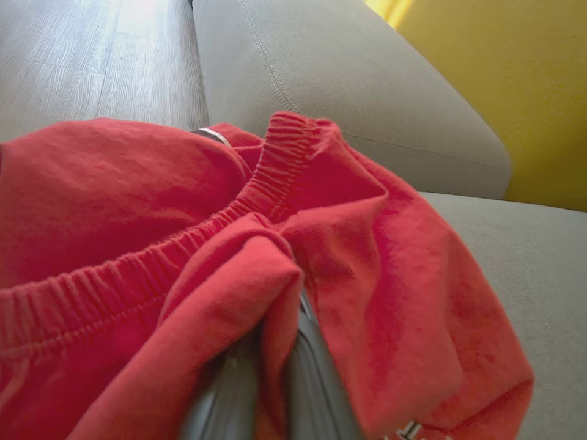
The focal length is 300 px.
Give the depth of the spot at pixel (471, 313) relative to the camera. -> 0.123 m
What distance is the spot at pixel (522, 128) from the camera at? -> 0.663 m
Distance from camera: which is greater, the spot at pixel (62, 36) or the spot at pixel (323, 167)? -> the spot at pixel (62, 36)
From the camera, how far is the spot at pixel (110, 48)? -> 0.964 m
Now determine: the spot at pixel (429, 74) or the spot at pixel (312, 178), which is farther from the camera? -> the spot at pixel (429, 74)
